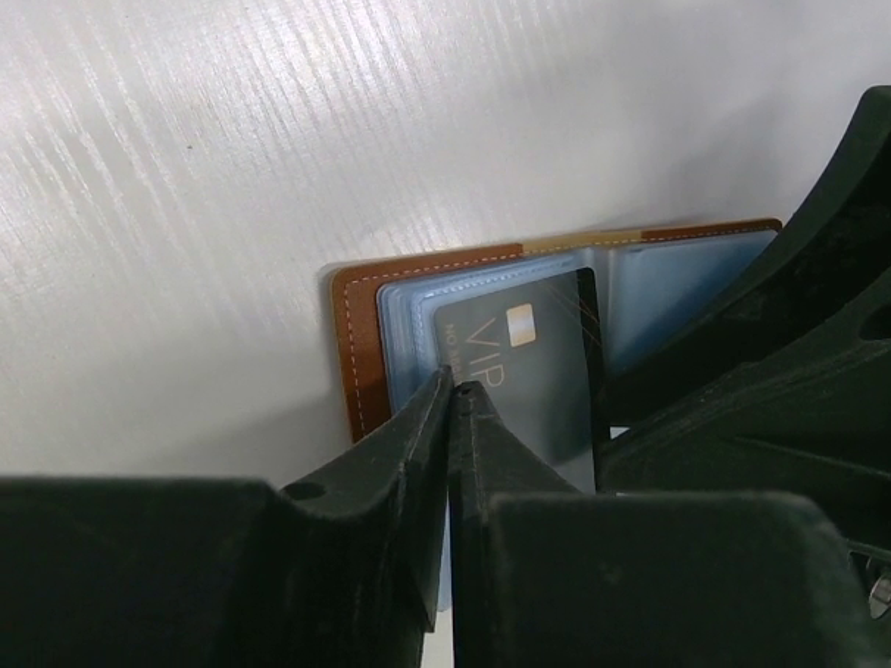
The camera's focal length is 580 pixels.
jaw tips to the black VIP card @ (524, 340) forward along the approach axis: 21 mm
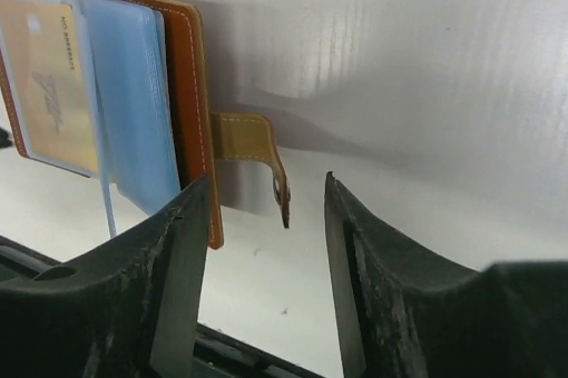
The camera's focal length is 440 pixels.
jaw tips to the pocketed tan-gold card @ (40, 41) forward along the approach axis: 88 mm
